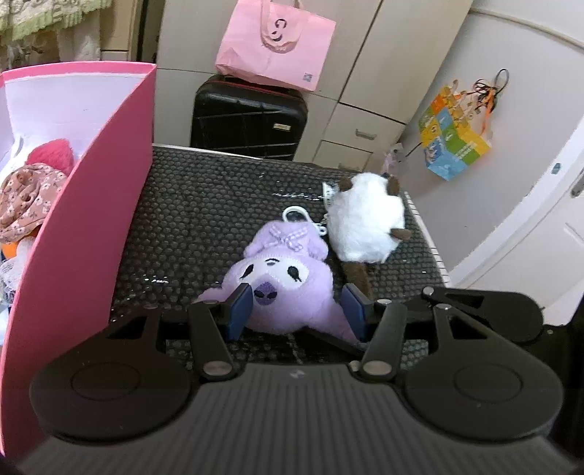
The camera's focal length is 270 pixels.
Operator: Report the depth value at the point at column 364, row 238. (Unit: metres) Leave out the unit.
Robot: 0.216
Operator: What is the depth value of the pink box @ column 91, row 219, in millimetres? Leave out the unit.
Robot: 116
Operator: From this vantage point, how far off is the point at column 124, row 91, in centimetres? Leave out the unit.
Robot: 18.6
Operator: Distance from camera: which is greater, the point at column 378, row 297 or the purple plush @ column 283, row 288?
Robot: point at column 378, row 297
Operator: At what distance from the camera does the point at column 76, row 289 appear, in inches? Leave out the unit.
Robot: 3.9
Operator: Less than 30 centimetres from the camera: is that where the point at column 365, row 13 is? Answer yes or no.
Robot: No
